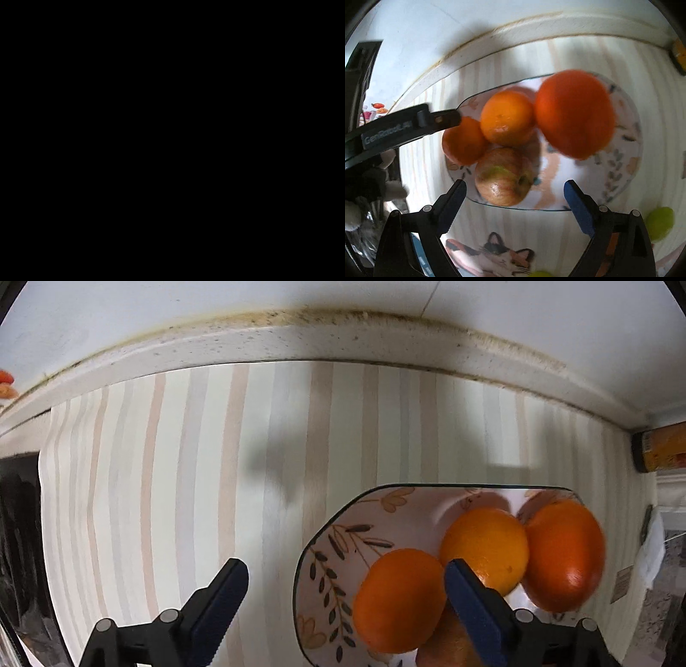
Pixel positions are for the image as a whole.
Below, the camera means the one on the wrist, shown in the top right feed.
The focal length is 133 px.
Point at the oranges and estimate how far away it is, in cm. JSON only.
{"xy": [507, 117], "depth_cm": 12.4}
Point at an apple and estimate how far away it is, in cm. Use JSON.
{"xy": [503, 177], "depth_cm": 11.5}
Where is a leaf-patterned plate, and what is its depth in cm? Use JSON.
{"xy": [620, 170], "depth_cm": 11.3}
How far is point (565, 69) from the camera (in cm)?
15.3
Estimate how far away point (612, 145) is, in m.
0.124
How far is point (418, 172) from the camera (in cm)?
28.9
